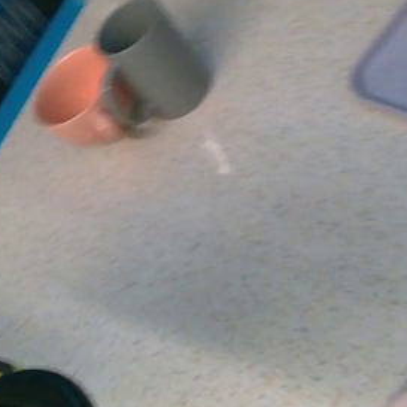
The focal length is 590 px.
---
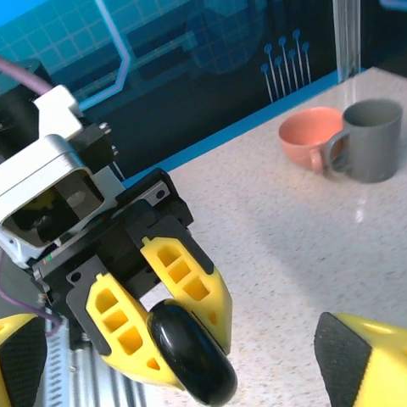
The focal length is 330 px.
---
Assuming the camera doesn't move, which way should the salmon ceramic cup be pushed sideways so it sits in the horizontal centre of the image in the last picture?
left
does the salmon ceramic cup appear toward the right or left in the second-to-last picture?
left
